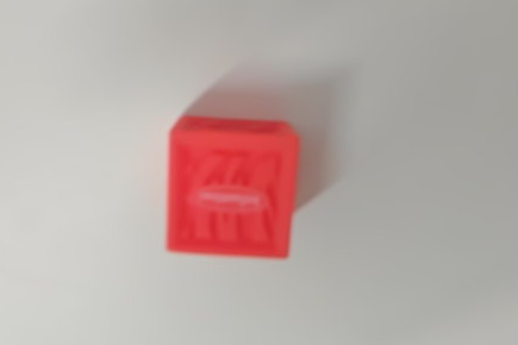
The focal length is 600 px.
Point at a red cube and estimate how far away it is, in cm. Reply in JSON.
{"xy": [231, 165], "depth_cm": 25.1}
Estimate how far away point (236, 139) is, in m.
0.249
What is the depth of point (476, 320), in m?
0.324
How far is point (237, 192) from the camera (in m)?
0.254
